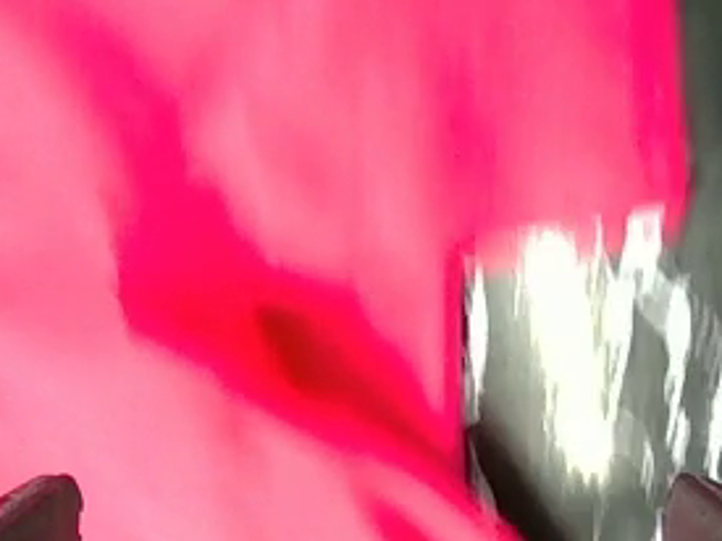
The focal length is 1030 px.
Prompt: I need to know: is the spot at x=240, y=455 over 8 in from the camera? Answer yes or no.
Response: yes

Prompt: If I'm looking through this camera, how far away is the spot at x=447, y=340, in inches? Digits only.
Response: 11.2

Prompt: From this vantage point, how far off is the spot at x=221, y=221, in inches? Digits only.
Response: 11.9

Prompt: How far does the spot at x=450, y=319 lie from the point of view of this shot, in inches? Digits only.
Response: 11.1

